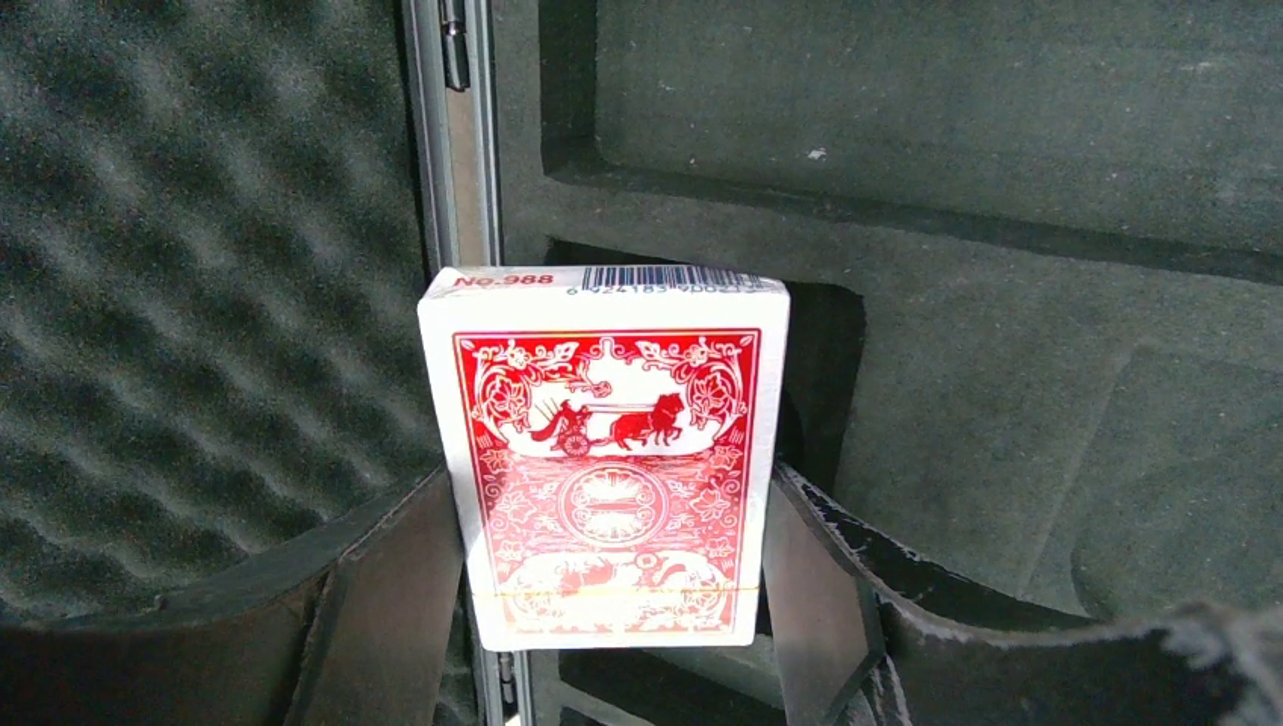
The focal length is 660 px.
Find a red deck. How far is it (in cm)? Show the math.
Pixel: (607, 454)
Endpoints: (447, 460), (773, 455)
Span in pixels = √((773 - 447)² + (460 - 455)²) = 326 px
Physical span ≈ 6.2 cm
Distance from the camera = focal length × physical span / span in pixels = 660 × 6.2 / 326 = 12.6 cm
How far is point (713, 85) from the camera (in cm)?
12.9
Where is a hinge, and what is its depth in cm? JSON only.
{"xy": [456, 55], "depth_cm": 12.6}
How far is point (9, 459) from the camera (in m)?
0.139
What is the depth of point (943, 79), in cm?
11.4
